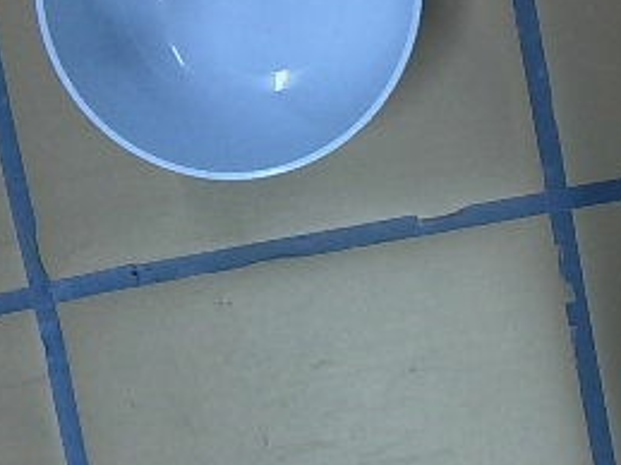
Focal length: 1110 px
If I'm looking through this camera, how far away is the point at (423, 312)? 50.8 centimeters
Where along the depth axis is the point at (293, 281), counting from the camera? 51.7 centimeters
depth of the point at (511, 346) 50.1 centimeters
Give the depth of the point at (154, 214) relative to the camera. 52.6 centimeters
